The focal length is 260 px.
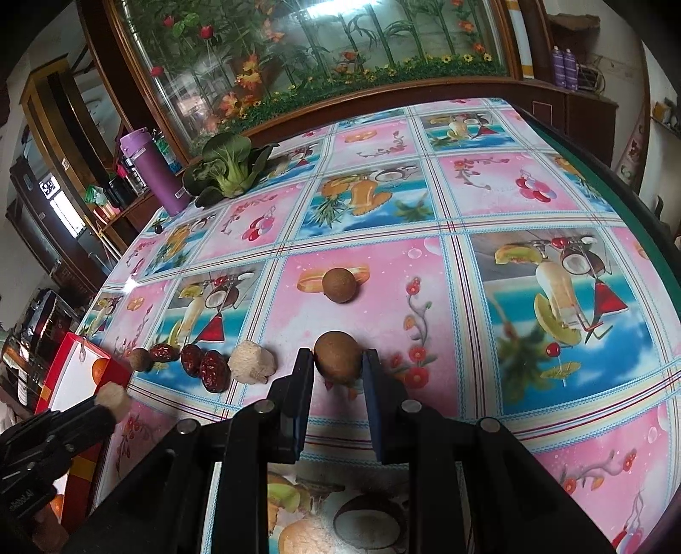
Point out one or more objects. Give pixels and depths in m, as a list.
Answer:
- brown round fruit (339, 354): 0.116 m

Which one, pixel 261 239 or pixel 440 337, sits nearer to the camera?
pixel 440 337

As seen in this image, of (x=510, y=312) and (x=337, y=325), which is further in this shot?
(x=337, y=325)

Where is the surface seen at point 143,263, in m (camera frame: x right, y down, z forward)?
(-0.341, -0.043, 0.367)

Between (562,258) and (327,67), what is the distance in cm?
126.4

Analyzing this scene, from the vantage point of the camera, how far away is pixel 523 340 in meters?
0.113

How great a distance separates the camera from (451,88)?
2.625 ft

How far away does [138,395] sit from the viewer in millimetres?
172

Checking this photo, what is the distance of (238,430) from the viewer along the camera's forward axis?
65mm

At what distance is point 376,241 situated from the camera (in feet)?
0.653

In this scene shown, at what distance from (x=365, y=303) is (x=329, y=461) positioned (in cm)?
9.6

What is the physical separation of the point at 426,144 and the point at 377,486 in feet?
1.185

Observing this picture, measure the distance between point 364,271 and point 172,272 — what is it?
0.252 meters

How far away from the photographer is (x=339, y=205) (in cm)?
25.2

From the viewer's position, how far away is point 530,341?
0.363 feet

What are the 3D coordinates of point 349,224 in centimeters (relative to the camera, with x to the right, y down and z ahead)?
(1.0, -5.6, 22.6)

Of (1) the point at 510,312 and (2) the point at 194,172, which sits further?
(2) the point at 194,172

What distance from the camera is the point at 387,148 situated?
321mm
